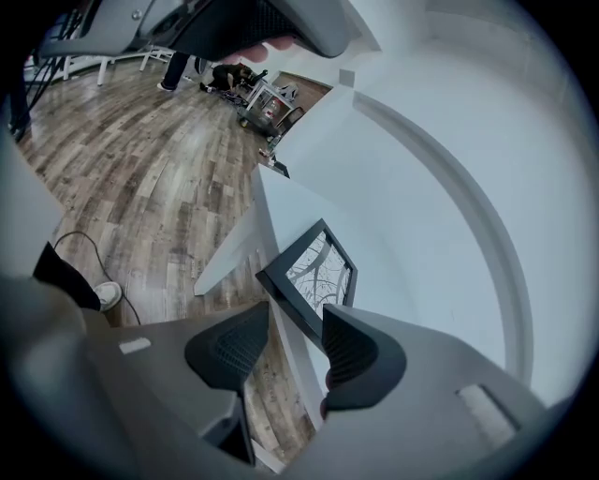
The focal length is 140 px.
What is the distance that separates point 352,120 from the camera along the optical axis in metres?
1.220

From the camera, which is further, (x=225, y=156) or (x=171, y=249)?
(x=225, y=156)

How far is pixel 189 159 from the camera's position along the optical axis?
2.980 feet

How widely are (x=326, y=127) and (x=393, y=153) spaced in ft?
3.173

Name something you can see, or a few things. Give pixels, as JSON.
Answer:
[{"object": "white shoe", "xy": [104, 295]}]

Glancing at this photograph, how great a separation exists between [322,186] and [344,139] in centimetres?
56.7

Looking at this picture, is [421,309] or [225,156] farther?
[225,156]

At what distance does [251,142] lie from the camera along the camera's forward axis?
5.682ft

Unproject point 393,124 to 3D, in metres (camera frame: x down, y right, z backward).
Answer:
(-0.985, 0.842, -0.907)

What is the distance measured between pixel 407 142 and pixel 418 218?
0.639 meters

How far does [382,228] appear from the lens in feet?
3.067

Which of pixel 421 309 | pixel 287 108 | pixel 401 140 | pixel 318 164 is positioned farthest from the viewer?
pixel 287 108

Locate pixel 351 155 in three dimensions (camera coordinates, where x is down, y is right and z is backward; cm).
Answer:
(-77.1, 51.0, -119.3)

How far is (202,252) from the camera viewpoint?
0.706 metres

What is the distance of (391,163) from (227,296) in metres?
1.457

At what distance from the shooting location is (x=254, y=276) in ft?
2.852

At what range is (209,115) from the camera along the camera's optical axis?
1.365 m

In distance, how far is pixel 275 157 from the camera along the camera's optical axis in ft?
6.044
